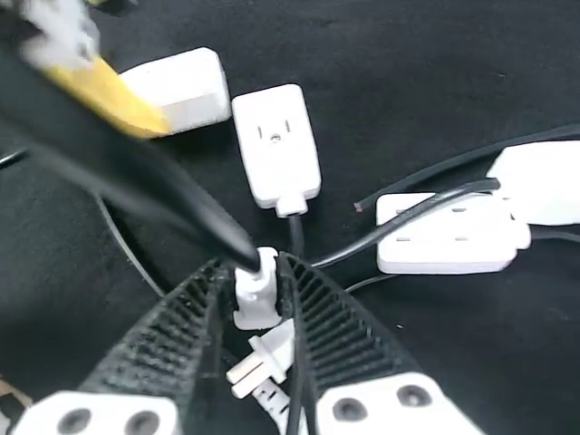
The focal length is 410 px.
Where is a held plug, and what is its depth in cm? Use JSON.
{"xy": [256, 292], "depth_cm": 12.5}
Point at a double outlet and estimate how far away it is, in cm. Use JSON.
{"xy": [449, 234], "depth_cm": 15.5}
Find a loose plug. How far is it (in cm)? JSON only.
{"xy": [265, 356], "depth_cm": 15.8}
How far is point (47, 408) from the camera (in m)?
0.073
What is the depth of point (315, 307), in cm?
10.7
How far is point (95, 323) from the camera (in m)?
0.176
